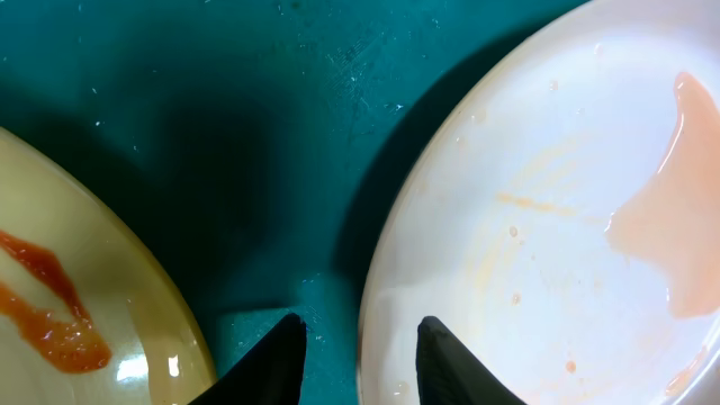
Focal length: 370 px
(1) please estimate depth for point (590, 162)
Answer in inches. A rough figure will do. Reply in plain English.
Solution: The camera is separated from point (590, 162) by 5 inches.
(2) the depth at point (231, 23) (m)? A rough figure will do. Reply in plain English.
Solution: Point (231, 23) lies at roughly 0.09 metres from the camera.
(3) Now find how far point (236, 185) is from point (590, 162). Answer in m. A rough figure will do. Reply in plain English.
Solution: The actual distance between point (590, 162) and point (236, 185) is close to 0.11 metres.
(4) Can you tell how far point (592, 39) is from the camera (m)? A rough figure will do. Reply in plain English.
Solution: Point (592, 39) has a depth from the camera of 0.10 metres.
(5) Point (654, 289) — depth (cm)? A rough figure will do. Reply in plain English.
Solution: The depth of point (654, 289) is 14 centimetres.
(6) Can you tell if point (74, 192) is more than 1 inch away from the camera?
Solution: Yep.
